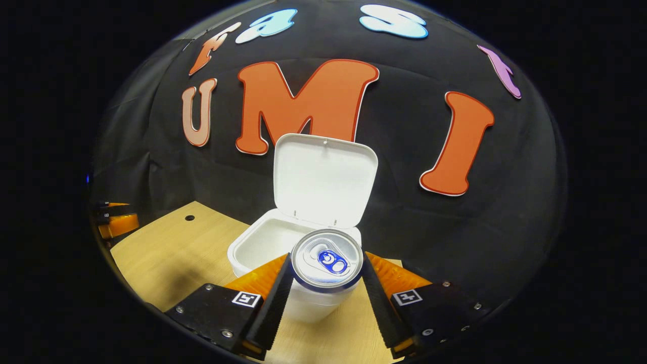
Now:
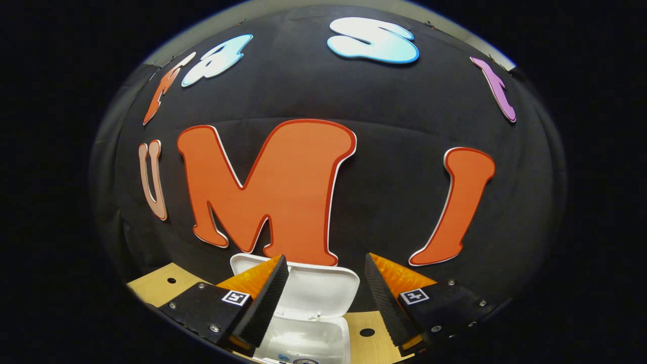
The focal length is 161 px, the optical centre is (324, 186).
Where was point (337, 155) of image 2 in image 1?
[365, 79]
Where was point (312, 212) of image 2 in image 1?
[345, 116]
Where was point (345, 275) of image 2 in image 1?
[367, 156]
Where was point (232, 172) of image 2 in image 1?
[288, 88]
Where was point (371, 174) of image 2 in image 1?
[388, 95]
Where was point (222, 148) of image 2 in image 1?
[281, 74]
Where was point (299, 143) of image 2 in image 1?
[341, 72]
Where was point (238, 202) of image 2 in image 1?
[288, 108]
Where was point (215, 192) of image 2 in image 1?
[269, 105]
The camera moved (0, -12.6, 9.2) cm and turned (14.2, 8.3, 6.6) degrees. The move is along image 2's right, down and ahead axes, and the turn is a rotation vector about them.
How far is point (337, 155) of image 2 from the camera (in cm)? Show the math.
Match in image 1: (365, 79)
Lens distortion: too large to triangulate
Depth by eye ≈ 21.2 cm
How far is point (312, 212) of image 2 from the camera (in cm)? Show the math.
Match in image 1: (345, 116)
Lens distortion: too large to triangulate
Depth by eye ≈ 23.6 cm
